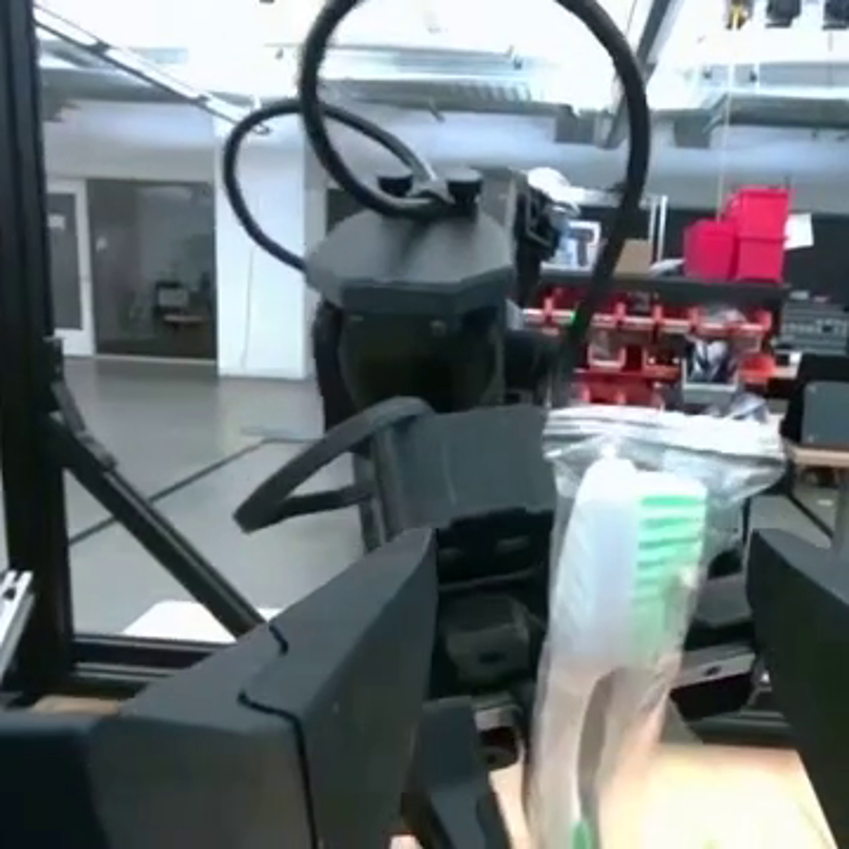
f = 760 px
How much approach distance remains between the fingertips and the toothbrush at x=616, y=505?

About 0.031 m.

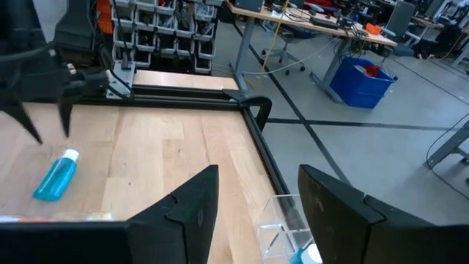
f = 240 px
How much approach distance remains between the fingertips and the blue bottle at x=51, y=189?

About 0.199 m.

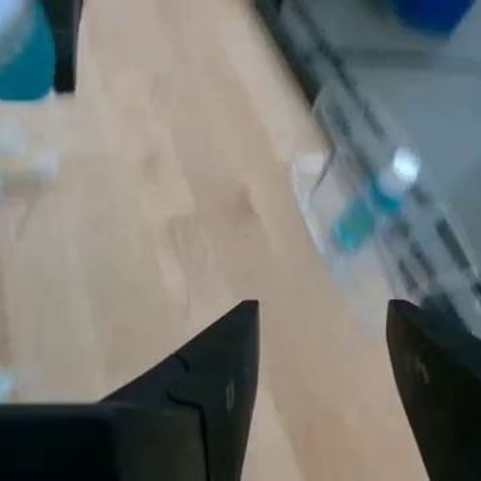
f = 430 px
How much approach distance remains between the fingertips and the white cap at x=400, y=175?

About 0.211 m.

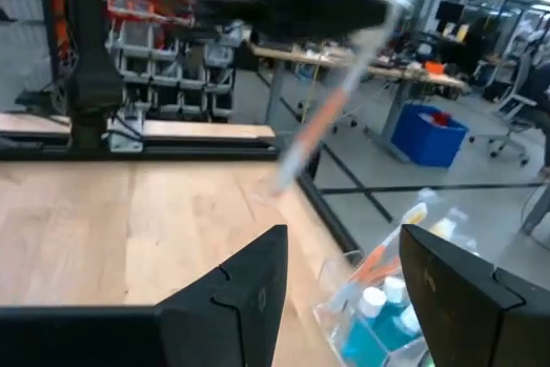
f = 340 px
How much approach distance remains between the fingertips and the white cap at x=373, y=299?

About 0.177 m.

